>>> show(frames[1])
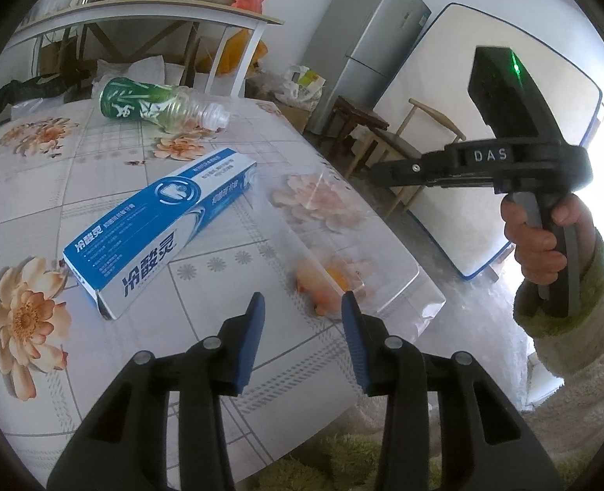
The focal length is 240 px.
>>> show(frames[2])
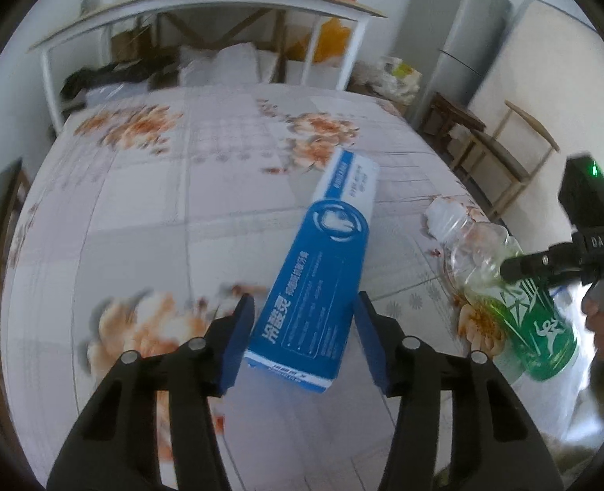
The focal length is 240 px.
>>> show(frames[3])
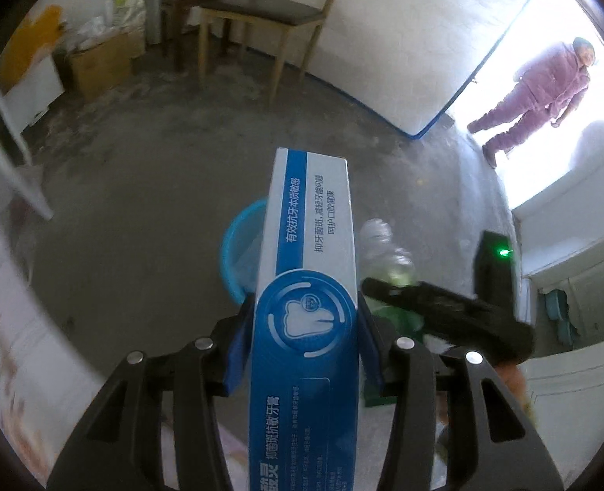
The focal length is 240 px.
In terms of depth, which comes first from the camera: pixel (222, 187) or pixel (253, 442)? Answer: Pixel (253, 442)
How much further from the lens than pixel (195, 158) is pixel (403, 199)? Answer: 17.8 cm
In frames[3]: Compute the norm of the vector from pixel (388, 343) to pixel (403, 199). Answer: 89.8 cm
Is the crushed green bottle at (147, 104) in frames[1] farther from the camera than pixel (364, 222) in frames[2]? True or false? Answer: True
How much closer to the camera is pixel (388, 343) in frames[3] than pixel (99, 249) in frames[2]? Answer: 5.9 cm
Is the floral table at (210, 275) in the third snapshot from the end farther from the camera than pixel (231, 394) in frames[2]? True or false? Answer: True
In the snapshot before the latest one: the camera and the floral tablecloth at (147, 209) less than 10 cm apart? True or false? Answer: False
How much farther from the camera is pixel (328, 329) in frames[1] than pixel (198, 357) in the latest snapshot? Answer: 11.2 cm
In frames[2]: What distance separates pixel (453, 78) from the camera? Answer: 119.1 cm
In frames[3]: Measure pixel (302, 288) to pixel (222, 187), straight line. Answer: 65.8 cm
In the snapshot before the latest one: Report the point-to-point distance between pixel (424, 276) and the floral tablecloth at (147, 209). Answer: 24.9 cm
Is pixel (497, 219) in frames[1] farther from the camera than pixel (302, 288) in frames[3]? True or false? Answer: True
